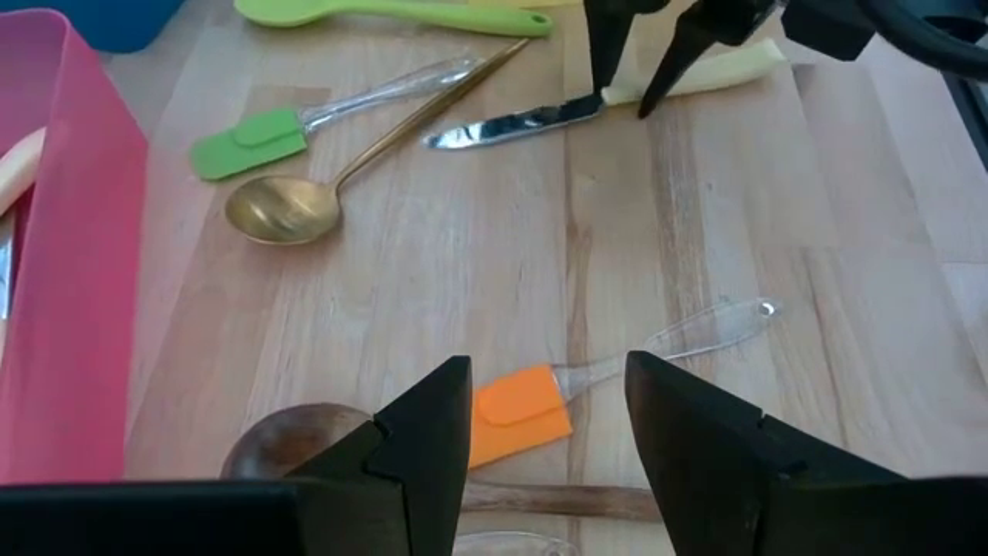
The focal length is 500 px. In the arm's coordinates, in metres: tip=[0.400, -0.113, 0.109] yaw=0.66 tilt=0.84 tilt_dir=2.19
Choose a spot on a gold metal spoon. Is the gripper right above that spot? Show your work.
Gold metal spoon: at (286, 209)
Spot straight below the gripper: (511, 457)
Gap right in the image: about -0.108 m
Gap up in the image: about 0.112 m
Image right, in the arm's axes = (cos(yaw), sin(yaw)) = (cos(0.66), sin(0.66)) = (0.790, 0.613)
Image up, in the arm's axes = (-sin(yaw), cos(yaw)) = (-0.613, 0.790)
Move = gap right * image right + gap up * image up = -0.108 * (0.790, 0.613) + 0.112 * (-0.613, 0.790) = (-0.154, 0.022) m
Goal = tip + move = (0.400, -0.113) + (-0.154, 0.022) = (0.246, -0.091) m
Length of the move = sqrt((-0.154)^2 + 0.022^2) = 0.156 m
Lined up (within 0.02 m)? 0.156 >= 0.02, so no
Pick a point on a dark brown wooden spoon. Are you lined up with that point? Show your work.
Dark brown wooden spoon: at (294, 440)
Spot straight below the gripper: (511, 457)
Gap right in the image: about -0.085 m
Gap up in the image: about 0.003 m
Image right, in the arm's axes = (cos(yaw), sin(yaw)) = (cos(0.66), sin(0.66)) = (0.790, 0.613)
Image up, in the arm's axes = (-sin(yaw), cos(yaw)) = (-0.613, 0.790)
Move = gap right * image right + gap up * image up = -0.085 * (0.790, 0.613) + 0.003 * (-0.613, 0.790) = (-0.069, -0.050) m
Goal = tip + move = (0.400, -0.113) + (-0.069, -0.050) = (0.331, -0.163) m
Length of the move = sqrt((-0.069)^2 + (-0.050)^2) = 0.085 m
Lined up (within 0.02 m)? 0.085 >= 0.02, so no
